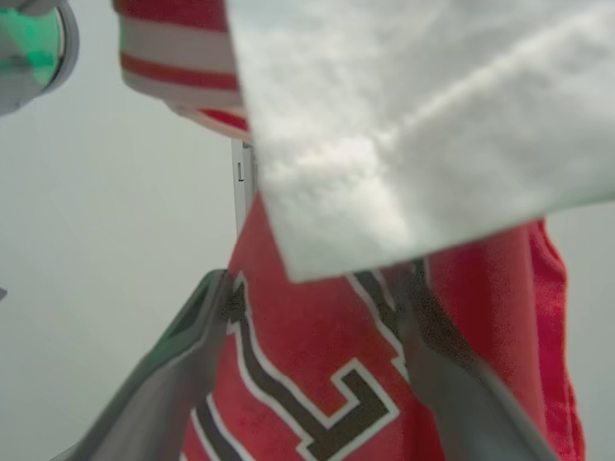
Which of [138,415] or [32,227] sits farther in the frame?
[32,227]

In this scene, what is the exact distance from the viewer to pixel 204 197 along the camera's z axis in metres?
0.70

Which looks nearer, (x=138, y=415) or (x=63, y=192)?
(x=138, y=415)

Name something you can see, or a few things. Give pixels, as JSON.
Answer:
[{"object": "lettering", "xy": [293, 399]}]

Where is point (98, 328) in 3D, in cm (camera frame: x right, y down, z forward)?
(-31.8, 15.0, 60.3)

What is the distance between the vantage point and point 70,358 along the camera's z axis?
1.893 feet

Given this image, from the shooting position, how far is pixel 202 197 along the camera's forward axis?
2.300 ft

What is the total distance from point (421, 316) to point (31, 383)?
0.64 meters

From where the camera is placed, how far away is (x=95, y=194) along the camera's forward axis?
21.61 inches

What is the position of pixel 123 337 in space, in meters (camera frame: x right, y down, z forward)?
(-0.298, 0.174, 0.641)

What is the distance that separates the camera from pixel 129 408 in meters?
0.07

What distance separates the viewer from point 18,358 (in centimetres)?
51.7

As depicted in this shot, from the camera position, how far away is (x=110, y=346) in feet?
2.05

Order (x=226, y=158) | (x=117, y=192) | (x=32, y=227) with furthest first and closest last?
(x=226, y=158) > (x=117, y=192) > (x=32, y=227)

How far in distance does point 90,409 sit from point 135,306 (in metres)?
0.18

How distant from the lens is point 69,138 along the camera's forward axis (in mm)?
504

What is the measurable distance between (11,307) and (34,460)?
25.7 cm

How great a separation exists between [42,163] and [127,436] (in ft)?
1.73
